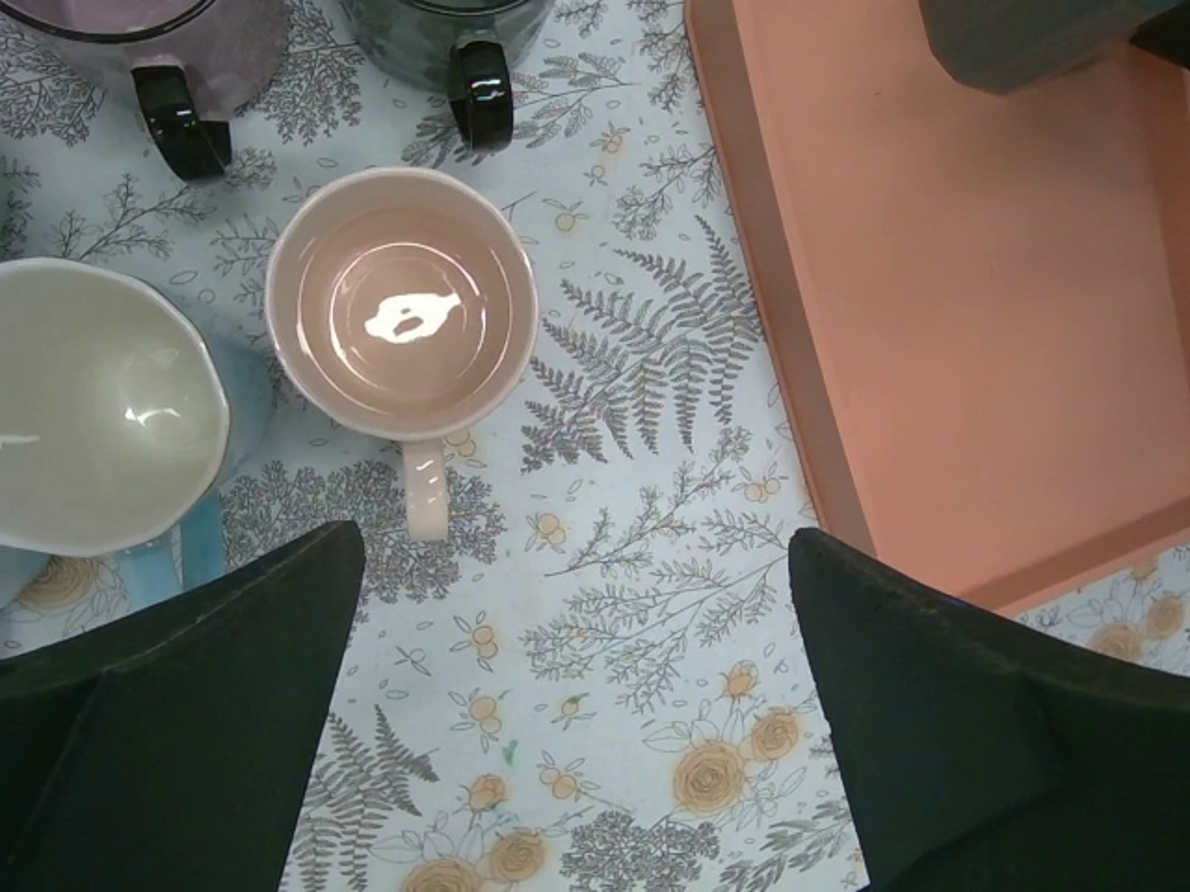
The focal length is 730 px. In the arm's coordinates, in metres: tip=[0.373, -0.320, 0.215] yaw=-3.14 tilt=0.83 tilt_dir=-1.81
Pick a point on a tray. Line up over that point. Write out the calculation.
Tray: pixel (973, 292)
Going straight down, the gripper lands at: (473, 461)
Offset right in the image ≈ 0.246 m
Offset up in the image ≈ 0.083 m
Image right, in the arm's axes = (cos(yaw), sin(yaw)) = (cos(-3.14), sin(-3.14)) = (-1.000, -0.002)
Image up, in the arm's axes = (-sin(yaw), cos(yaw)) = (0.002, -1.000)
Move = offset right * image right + offset up * image up = 0.246 * (-1.000, -0.002) + 0.083 * (0.002, -1.000) = (-0.246, -0.083) m
Goal = tip + move = (0.373, -0.320) + (-0.246, -0.083) = (0.127, -0.403) m
Distance to move = sqrt((-0.246)^2 + (-0.083)^2) = 0.260 m
Already lined up (within 0.02 m)? 0.260 >= 0.02, so no
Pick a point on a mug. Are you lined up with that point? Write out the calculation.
Mug: pixel (398, 287)
Going straight down, the gripper lands at: (473, 461)
Offset right in the image ≈ -0.033 m
Offset up in the image ≈ 0.068 m
Image right, in the arm's axes = (cos(yaw), sin(yaw)) = (cos(-3.14), sin(-3.14)) = (-1.000, -0.002)
Image up, in the arm's axes = (-sin(yaw), cos(yaw)) = (0.002, -1.000)
Move = offset right * image right + offset up * image up = -0.033 * (-1.000, -0.002) + 0.068 * (0.002, -1.000) = (0.033, -0.068) m
Goal = tip + move = (0.373, -0.320) + (0.033, -0.068) = (0.406, -0.388) m
Distance to move = sqrt(0.033^2 + (-0.068)^2) = 0.076 m
Lined up (within 0.02 m)? 0.076 >= 0.02, so no
